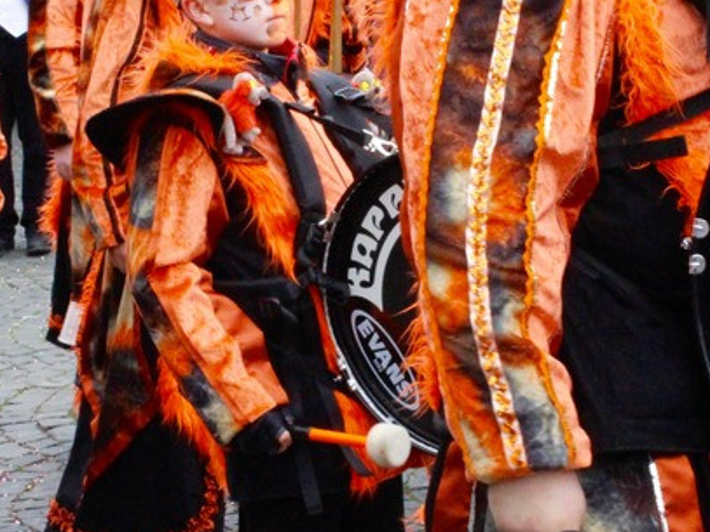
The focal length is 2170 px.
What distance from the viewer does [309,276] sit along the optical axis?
13.4ft

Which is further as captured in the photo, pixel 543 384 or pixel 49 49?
pixel 49 49

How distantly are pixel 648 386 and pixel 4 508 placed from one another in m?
4.12

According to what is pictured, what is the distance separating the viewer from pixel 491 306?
263 centimetres

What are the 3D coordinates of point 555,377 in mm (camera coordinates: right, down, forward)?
(244, 136, 2643)

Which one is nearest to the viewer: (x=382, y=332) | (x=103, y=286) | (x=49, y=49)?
(x=382, y=332)

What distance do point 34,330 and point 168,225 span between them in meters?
4.80

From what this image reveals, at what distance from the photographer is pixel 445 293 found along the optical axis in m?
2.66

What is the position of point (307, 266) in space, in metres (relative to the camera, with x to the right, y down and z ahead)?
(-0.09, 0.00, 4.10)

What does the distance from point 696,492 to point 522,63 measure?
0.62m

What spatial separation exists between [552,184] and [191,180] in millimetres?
1541

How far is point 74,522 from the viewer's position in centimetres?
582

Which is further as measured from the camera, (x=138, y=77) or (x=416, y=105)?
(x=138, y=77)

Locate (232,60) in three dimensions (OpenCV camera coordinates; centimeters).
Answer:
(-24, -40, 419)

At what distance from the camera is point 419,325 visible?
128 inches

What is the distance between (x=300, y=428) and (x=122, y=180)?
2.96 feet

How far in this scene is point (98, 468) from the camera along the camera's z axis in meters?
5.75

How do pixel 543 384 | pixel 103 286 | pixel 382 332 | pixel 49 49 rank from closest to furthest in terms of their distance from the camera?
pixel 543 384 < pixel 382 332 < pixel 103 286 < pixel 49 49

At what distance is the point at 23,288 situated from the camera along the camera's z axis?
9.51 meters

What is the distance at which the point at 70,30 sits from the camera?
6.78 m

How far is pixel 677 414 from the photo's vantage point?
282cm

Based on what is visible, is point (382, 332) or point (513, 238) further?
point (382, 332)

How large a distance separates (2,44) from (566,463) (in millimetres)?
7642
